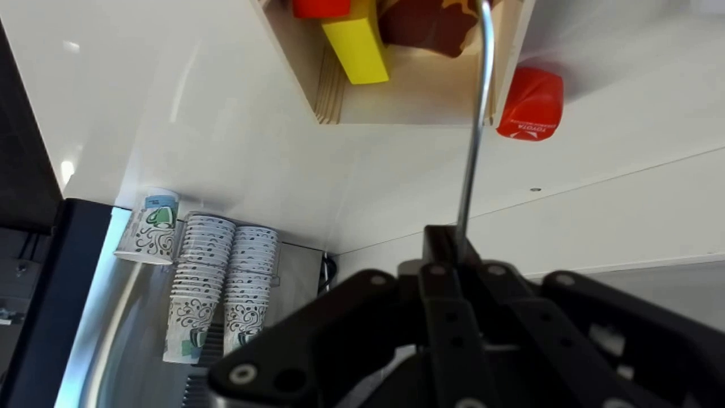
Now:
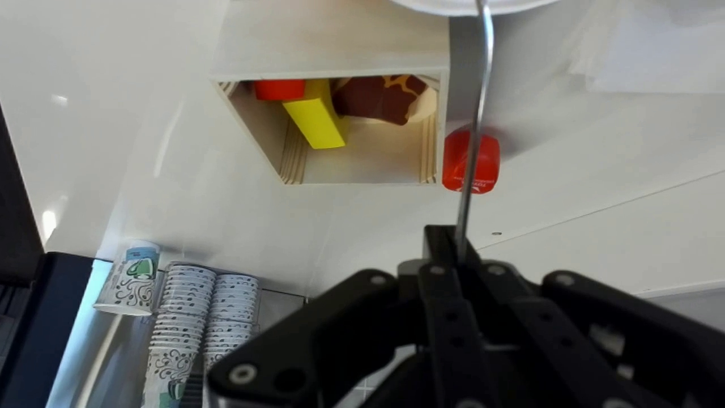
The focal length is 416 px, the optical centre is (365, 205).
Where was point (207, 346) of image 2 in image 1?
[227, 296]
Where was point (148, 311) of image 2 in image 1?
[169, 260]
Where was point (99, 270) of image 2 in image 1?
[118, 217]
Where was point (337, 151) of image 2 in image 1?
[379, 87]
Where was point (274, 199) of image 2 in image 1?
[300, 146]
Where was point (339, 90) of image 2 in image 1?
[386, 12]
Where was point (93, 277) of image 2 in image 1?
[112, 224]
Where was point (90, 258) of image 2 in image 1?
[109, 206]
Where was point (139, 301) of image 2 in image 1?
[160, 250]
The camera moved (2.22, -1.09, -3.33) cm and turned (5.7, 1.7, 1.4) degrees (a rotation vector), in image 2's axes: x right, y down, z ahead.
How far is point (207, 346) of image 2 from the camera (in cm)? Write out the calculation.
Same point in image 1: (227, 296)
Lens distortion: small
Without the rotation = (227, 296) rotated by (-5.7, -1.7, -1.4) degrees = (212, 345)
Disparity in x = 212 - 207 = 5 px, too small to triangulate
Depth ≈ 83.4 cm
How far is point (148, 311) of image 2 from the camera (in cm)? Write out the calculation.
Same point in image 1: (169, 260)
Lens distortion: small
Without the rotation = (169, 260) rotated by (-5.7, -1.7, -1.4) degrees = (152, 309)
Disparity in x = 152 - 148 = 4 px, too small to triangulate
Depth ≈ 69.8 cm
